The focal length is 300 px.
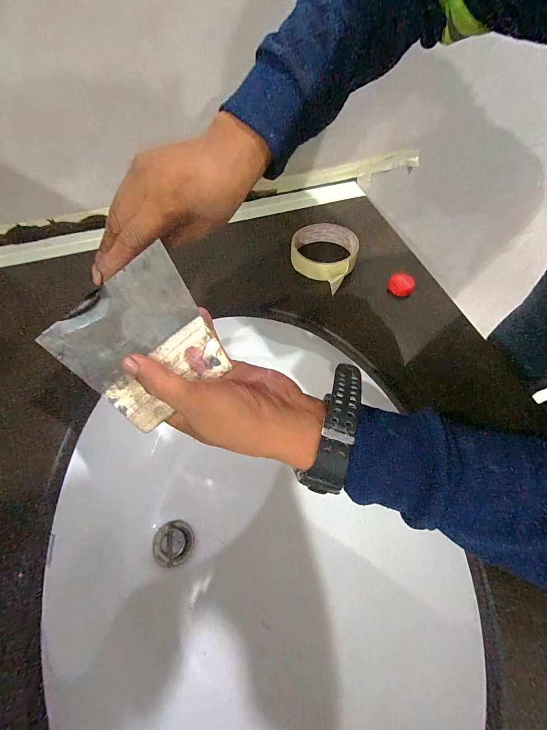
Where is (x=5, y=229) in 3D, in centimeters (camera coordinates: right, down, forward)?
(-36.8, -18.6, 41.8)

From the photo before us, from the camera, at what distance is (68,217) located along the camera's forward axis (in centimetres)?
42.9

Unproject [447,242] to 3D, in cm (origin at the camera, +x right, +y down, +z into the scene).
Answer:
(42.5, -29.8, 74.1)

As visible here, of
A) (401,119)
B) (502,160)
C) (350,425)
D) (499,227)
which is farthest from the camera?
(499,227)

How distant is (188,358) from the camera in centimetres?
22.0

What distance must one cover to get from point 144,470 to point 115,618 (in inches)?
6.40

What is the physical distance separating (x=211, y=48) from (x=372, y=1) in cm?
18.9

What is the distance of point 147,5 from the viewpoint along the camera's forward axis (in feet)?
1.03

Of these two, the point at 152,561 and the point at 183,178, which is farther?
the point at 152,561

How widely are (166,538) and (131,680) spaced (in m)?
0.14

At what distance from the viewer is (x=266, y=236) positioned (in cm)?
44.1

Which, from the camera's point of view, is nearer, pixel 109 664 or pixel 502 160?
pixel 109 664

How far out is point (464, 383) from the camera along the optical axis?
336 mm

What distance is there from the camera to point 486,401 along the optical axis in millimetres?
319

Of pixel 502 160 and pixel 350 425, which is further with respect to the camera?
pixel 502 160

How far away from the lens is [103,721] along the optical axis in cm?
26.6

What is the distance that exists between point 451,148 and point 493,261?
1.397ft

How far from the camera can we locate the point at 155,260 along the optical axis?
0.683 ft

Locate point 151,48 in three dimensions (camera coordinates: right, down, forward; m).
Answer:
(-0.133, -0.346, 0.332)

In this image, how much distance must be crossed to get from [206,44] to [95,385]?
1.309 feet

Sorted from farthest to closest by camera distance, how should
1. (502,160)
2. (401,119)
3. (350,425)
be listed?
(502,160)
(401,119)
(350,425)

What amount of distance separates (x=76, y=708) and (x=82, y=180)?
57.1cm

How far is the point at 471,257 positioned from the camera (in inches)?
31.77
